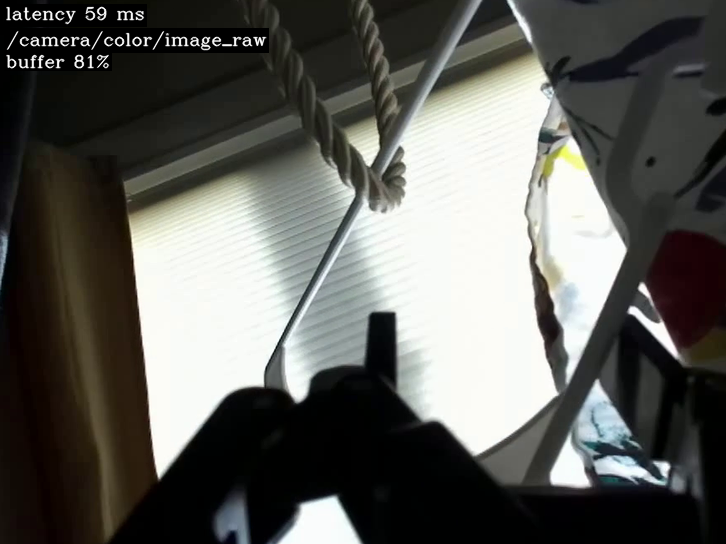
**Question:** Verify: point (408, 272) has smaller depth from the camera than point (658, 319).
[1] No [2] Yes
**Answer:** 1

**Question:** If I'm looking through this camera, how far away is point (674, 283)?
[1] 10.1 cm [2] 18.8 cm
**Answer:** 2

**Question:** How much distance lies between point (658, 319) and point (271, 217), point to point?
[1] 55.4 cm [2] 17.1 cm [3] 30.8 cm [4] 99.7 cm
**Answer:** 4

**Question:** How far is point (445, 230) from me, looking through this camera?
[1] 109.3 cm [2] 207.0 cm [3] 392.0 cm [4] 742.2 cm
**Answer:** 1

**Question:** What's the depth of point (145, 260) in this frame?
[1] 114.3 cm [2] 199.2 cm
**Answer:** 1

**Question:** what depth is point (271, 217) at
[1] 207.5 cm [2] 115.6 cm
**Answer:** 2

